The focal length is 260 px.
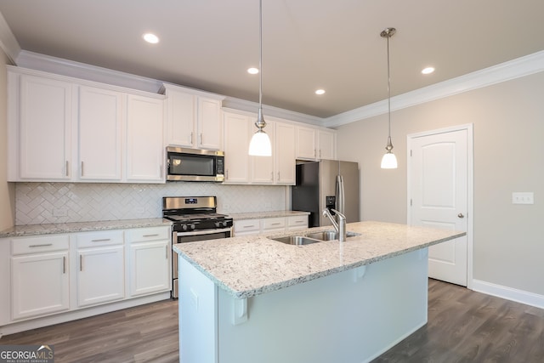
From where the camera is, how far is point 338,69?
3117mm

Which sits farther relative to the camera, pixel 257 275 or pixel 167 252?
pixel 167 252

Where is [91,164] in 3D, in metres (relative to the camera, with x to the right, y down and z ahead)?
(-1.91, -0.18, 2.79)

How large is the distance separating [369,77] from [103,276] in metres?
3.76

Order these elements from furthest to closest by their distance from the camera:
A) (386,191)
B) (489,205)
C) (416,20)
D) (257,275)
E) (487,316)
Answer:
(386,191) → (489,205) → (487,316) → (416,20) → (257,275)

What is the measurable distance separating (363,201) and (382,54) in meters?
2.51

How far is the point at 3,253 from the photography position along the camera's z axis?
2.23 metres

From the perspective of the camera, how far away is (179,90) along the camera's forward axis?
329cm

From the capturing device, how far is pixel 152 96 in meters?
3.14

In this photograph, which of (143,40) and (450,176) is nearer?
(143,40)

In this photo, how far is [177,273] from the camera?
300 centimetres

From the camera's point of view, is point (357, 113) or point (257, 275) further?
point (357, 113)

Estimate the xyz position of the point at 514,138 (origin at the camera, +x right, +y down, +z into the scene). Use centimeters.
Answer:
(274, -48, 297)

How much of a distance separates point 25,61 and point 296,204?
152 inches

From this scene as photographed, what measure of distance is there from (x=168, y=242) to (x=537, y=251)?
4003mm

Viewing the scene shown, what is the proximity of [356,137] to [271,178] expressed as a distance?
5.82 feet

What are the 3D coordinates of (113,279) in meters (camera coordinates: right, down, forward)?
(-1.62, 1.00, 2.69)

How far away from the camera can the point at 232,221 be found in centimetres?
342

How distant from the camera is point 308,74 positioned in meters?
3.26

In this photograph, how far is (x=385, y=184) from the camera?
168 inches

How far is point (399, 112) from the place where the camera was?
13.5 ft

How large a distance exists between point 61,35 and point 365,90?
11.6 ft

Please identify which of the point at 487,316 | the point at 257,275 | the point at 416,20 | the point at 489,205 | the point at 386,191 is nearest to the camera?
the point at 257,275
